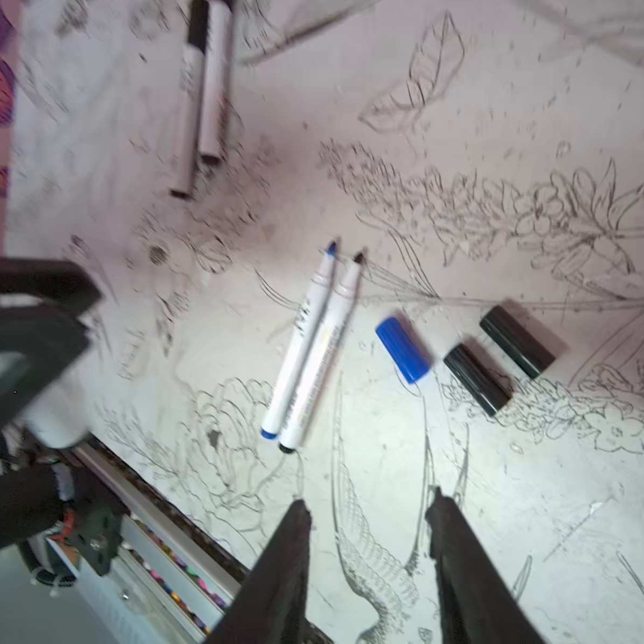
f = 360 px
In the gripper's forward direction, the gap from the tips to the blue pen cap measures 3.9 in.
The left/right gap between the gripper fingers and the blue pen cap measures 0.8 in to the right.
